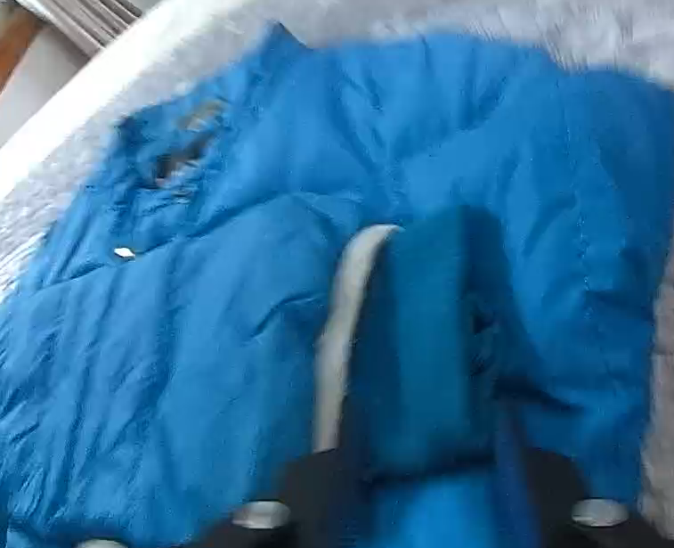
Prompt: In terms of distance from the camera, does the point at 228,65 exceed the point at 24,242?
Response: No.

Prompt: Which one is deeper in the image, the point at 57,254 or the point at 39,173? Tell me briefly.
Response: The point at 39,173.

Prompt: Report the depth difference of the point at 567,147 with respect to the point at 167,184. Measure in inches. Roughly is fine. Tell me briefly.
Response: About -7 inches.

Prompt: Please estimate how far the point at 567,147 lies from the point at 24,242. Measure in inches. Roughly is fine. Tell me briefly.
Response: Estimated: 21 inches.

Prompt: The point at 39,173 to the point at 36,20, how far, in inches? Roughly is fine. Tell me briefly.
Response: Close to 67 inches.

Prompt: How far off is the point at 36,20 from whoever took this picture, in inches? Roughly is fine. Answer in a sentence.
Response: It's roughly 69 inches from the lens.

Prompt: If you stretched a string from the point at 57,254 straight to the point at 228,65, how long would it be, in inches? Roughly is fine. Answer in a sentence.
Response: My estimate is 7 inches.

